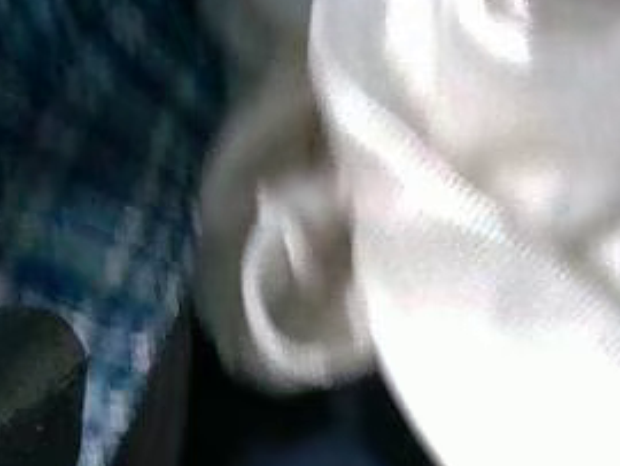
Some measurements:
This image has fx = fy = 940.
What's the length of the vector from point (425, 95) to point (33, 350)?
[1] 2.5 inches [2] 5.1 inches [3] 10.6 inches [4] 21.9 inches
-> [1] 2.5 inches
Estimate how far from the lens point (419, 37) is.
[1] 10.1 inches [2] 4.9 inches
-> [2] 4.9 inches
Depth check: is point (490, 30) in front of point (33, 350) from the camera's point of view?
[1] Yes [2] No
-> [2] No
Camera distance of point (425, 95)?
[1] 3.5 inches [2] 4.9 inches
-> [2] 4.9 inches
